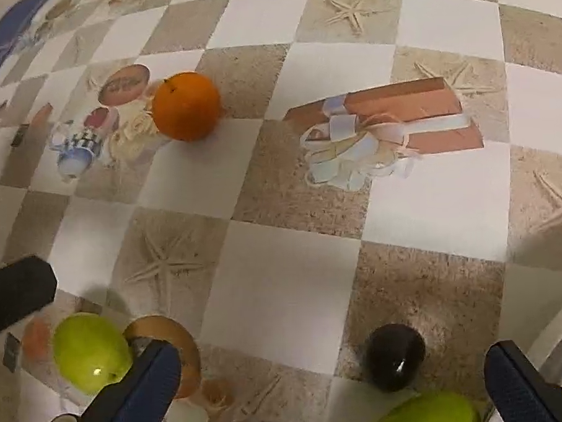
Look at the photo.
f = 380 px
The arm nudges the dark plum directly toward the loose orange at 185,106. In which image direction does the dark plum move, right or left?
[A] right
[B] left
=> B
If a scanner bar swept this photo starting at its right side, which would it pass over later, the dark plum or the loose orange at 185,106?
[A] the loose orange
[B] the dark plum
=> A
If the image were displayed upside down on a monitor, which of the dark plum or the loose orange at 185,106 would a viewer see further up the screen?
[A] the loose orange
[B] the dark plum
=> B
